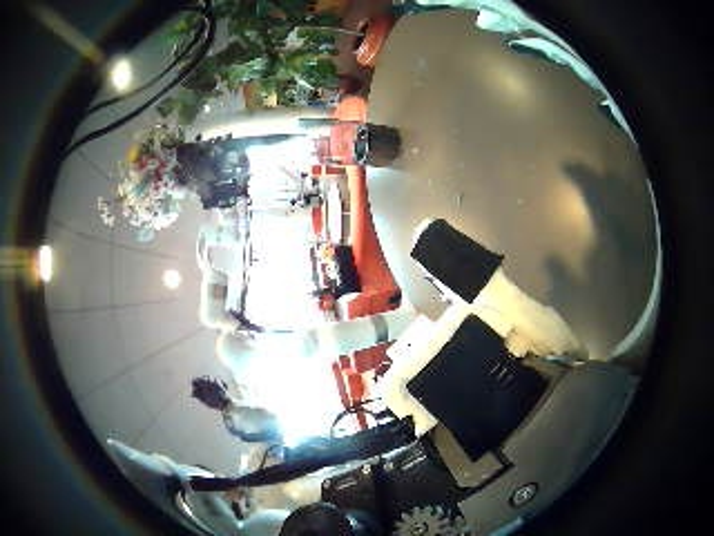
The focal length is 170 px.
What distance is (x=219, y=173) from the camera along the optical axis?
27.8 centimetres

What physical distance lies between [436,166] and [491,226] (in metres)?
0.16

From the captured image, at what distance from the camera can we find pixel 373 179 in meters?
0.53

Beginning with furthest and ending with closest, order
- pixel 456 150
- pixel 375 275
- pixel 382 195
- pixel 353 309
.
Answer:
pixel 353 309, pixel 375 275, pixel 382 195, pixel 456 150

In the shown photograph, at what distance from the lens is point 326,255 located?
51.88 inches

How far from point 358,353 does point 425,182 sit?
1859 mm

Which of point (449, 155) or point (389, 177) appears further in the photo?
point (389, 177)

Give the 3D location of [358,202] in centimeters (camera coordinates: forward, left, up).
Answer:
(106.2, -4.0, 40.4)

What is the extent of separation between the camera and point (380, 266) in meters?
1.26

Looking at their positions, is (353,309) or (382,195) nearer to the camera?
(382,195)

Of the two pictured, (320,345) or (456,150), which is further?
(320,345)

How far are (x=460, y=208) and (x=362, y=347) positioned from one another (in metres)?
0.42

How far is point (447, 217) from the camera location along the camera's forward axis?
0.28 metres

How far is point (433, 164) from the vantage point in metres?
0.28

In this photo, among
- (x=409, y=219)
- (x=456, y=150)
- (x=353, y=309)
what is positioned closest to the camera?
(x=456, y=150)

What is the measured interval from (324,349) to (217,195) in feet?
1.53

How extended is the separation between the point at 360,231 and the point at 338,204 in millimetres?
1329

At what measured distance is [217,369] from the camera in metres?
1.97

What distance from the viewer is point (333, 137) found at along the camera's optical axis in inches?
13.37

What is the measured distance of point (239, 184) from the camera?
0.37 meters

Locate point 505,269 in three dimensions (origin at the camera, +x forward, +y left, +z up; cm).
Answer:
(18.7, -21.9, -0.7)

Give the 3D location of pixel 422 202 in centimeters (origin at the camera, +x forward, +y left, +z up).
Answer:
(33.8, -15.4, 13.5)

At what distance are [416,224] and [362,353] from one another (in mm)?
1772
